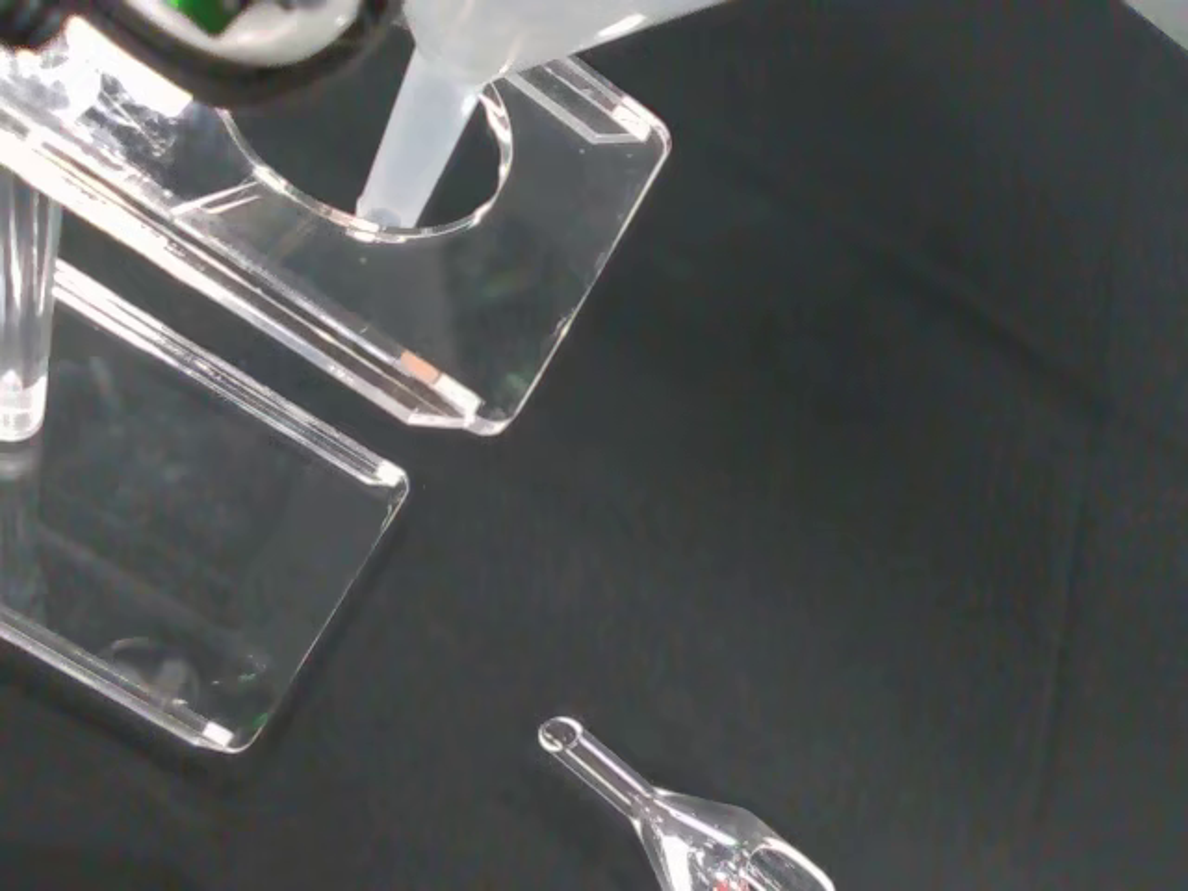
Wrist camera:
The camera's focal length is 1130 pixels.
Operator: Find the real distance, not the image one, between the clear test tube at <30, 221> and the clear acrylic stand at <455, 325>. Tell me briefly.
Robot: Just about 4.7 inches.
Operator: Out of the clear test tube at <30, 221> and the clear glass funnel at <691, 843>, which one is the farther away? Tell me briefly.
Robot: The clear glass funnel.
